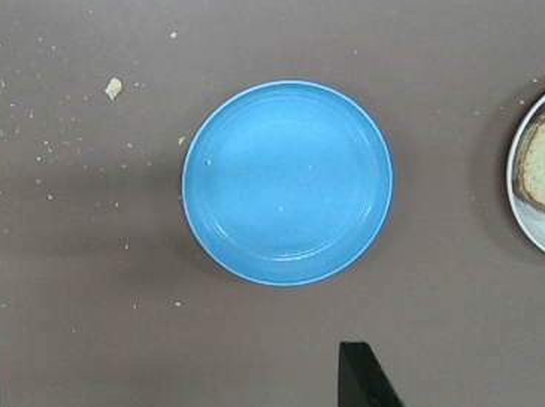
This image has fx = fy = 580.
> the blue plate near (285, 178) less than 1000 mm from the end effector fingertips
yes
